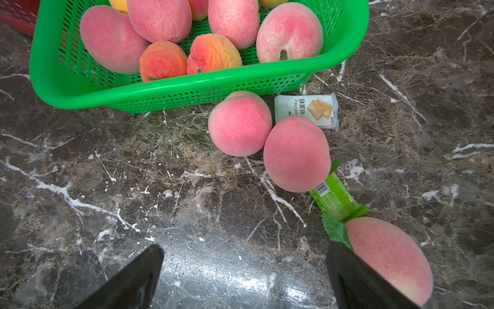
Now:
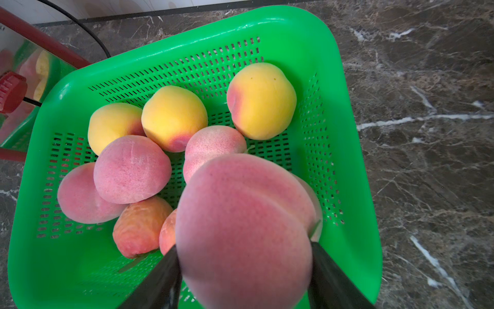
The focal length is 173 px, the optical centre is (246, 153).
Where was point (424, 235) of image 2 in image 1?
[388, 73]
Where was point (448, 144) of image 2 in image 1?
[403, 15]
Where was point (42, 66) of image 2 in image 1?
out of view
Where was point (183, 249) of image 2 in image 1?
moved
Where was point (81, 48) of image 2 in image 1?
out of view
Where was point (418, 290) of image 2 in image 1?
[384, 106]
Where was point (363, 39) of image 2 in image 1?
out of view
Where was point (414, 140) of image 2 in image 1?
[381, 14]
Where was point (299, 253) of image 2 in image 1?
moved
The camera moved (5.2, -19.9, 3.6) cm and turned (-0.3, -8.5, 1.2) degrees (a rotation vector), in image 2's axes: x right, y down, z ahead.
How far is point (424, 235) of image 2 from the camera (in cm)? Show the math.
Match in image 1: (388, 73)
Lens distortion: small, but non-square pixels can throw off triangulation
Depth by eye ≈ 18.5 cm
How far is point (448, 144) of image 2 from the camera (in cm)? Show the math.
Match in image 1: (403, 15)
Lens distortion: small, but non-square pixels can throw off triangulation
Depth by eye ≈ 19.5 cm
